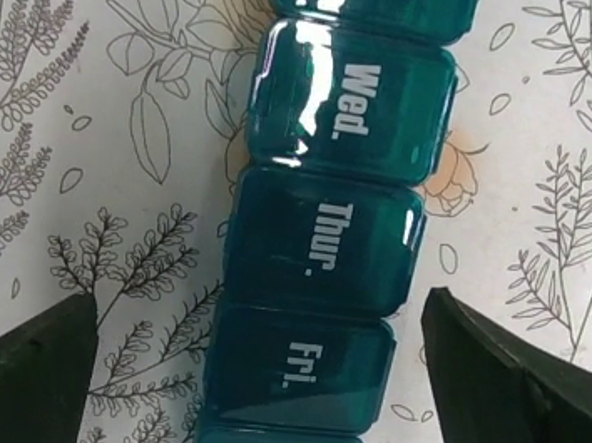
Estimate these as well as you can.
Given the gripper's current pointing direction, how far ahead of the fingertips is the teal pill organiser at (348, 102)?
18mm
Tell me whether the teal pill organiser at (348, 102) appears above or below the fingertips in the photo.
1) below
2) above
2)
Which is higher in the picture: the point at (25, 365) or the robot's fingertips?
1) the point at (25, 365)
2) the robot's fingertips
2)
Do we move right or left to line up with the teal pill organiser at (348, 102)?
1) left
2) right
2)
